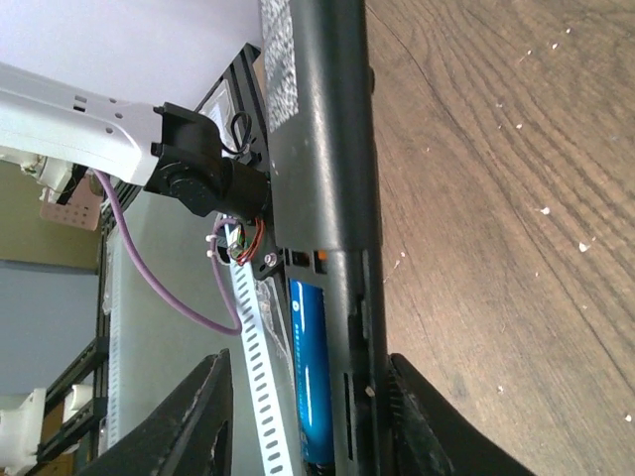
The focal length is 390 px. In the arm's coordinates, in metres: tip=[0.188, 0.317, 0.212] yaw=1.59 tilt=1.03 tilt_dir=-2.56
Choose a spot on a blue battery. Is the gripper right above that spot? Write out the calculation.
Blue battery: at (312, 377)
Where the gripper would land: (322, 377)
Gap right in the image ≈ 0.008 m (measured in the arm's xy plane; from this camera angle, the point appears left of the landing spot)
Gap up in the image ≈ 0.000 m
Image right, in the arm's axes = (cos(yaw), sin(yaw)) = (cos(1.59), sin(1.59)) = (-0.019, 1.000)
Image up, in the arm's axes = (-sin(yaw), cos(yaw)) = (-1.000, -0.019)
Move = gap right * image right + gap up * image up = 0.008 * (-0.019, 1.000) + 0.000 * (-1.000, -0.019) = (0.000, 0.008) m
New position = tip + move = (0.188, 0.317) + (0.000, 0.008) = (0.188, 0.325) m
Length of the move = sqrt(0.000^2 + 0.008^2) = 0.008 m
Lined up (within 0.02 m)? 0.008 < 0.02, so yes
